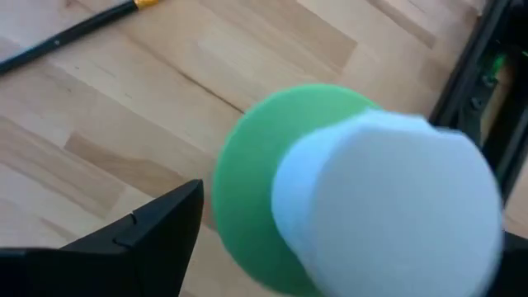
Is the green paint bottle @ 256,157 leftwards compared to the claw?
Yes
